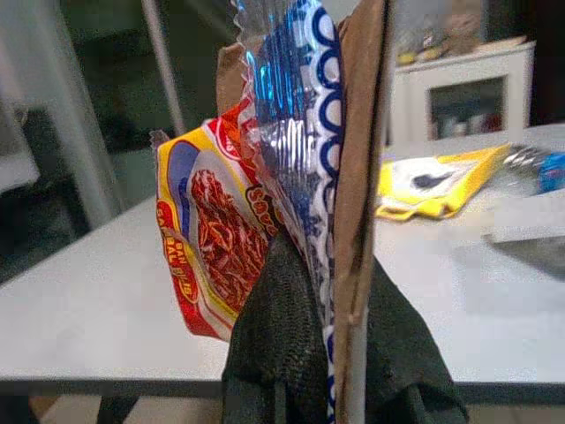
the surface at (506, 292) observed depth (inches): 10.1
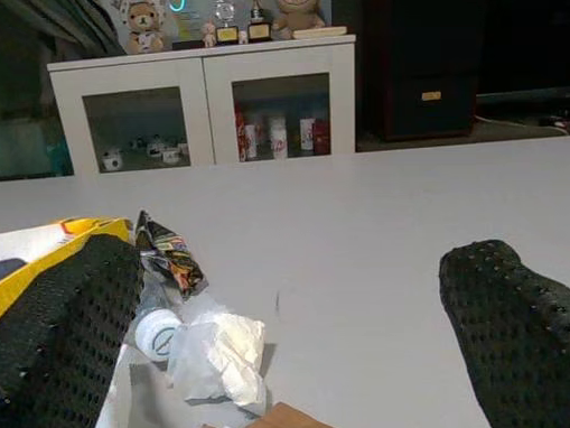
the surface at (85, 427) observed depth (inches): 3.0
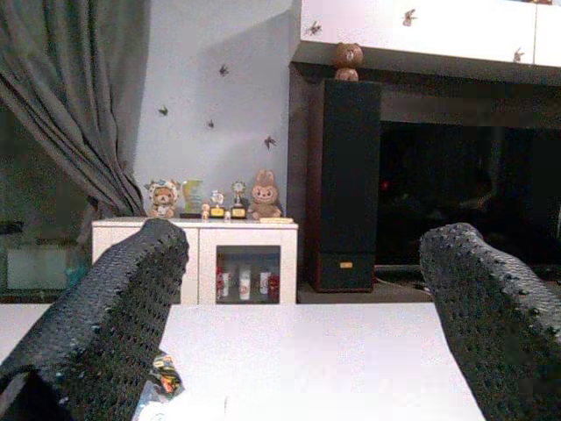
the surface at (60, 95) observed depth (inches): 57.2
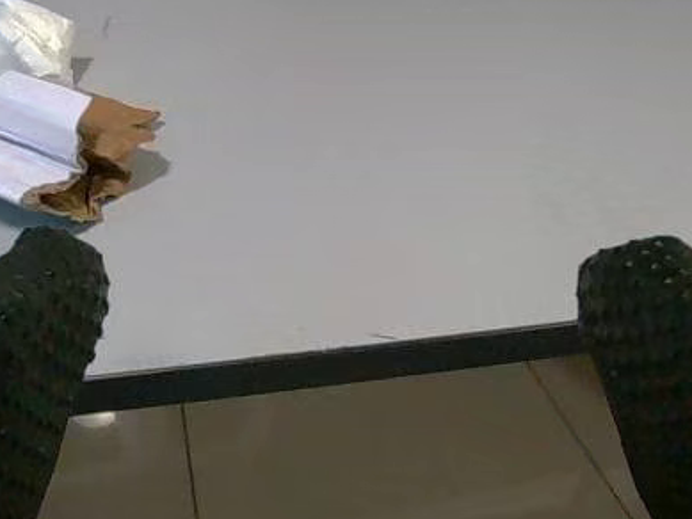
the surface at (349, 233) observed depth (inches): 10.0
